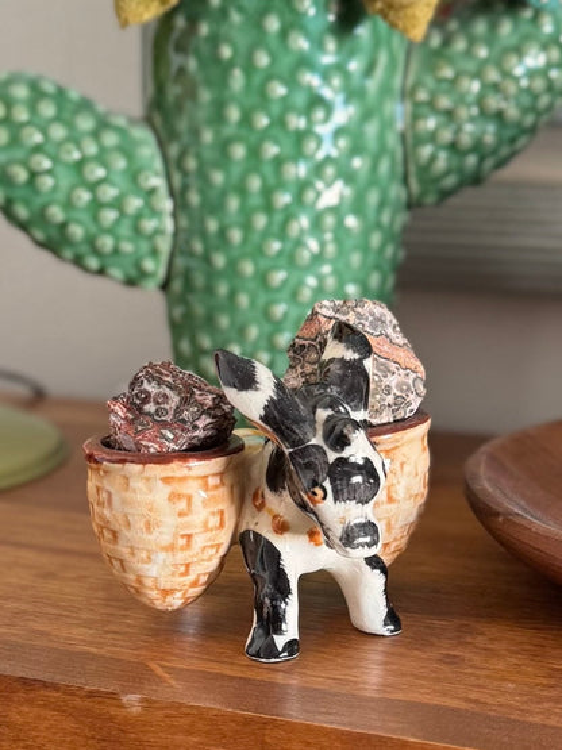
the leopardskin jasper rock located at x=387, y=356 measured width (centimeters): 4.3
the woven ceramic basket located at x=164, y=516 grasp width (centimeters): 4.5
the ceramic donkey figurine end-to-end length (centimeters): 9.4
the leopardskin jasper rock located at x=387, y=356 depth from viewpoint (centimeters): 51.5
